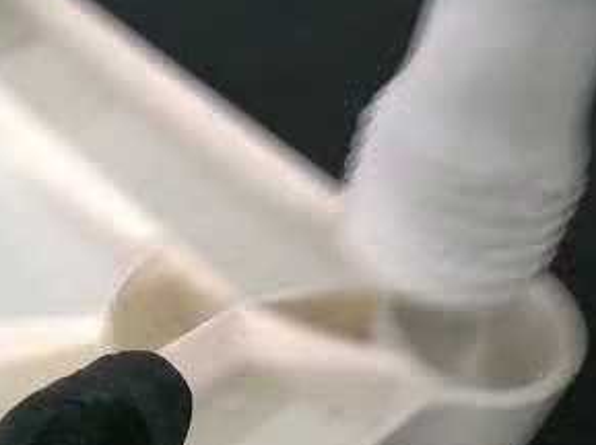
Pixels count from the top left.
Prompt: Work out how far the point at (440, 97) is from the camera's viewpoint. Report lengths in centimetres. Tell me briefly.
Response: 17.6cm from the camera.

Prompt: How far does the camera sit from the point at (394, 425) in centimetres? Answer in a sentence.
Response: It's roughly 20.0cm from the lens.

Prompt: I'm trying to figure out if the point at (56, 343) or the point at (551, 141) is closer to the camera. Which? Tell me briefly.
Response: The point at (551, 141), by the look of it.

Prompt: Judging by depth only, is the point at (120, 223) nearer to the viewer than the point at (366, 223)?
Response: No.

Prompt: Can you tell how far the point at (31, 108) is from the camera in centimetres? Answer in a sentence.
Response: It's about 29.9cm away.

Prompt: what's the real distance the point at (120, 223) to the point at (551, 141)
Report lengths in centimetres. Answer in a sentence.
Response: I get 13.5cm.

